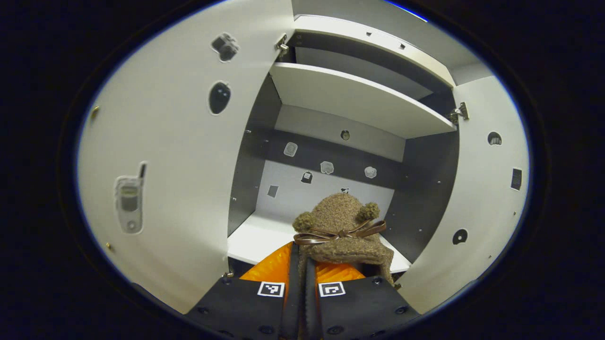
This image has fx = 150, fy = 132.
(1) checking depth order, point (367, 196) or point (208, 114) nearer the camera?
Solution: point (208, 114)
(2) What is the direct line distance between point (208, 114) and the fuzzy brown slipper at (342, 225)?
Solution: about 18.1 cm
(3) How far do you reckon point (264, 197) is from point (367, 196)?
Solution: about 38.8 cm
